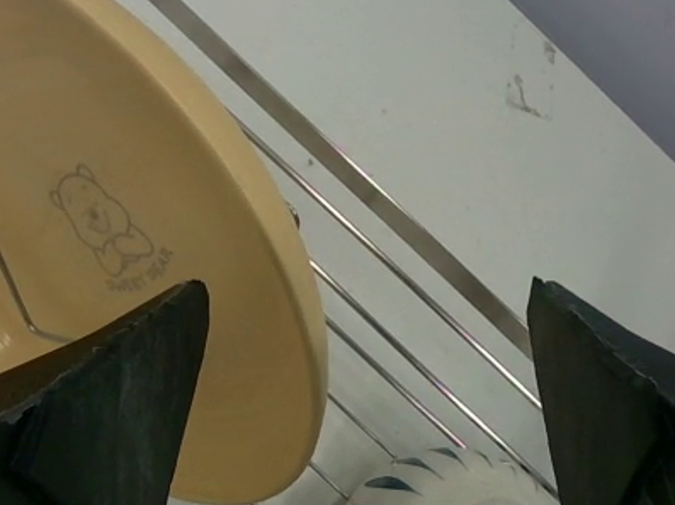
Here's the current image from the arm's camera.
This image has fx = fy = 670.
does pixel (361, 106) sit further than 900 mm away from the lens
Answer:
No.
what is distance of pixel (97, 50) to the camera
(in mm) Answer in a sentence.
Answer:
From the viewpoint of this photo, pixel (97, 50) is 151 mm away.
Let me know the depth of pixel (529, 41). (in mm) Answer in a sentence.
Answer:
Relative to the camera, pixel (529, 41) sits at a depth of 552 mm.
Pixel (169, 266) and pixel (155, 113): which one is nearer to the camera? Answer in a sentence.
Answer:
Measured from the camera, the closer of pixel (169, 266) and pixel (155, 113) is pixel (155, 113).
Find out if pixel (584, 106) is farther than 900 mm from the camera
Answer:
No.
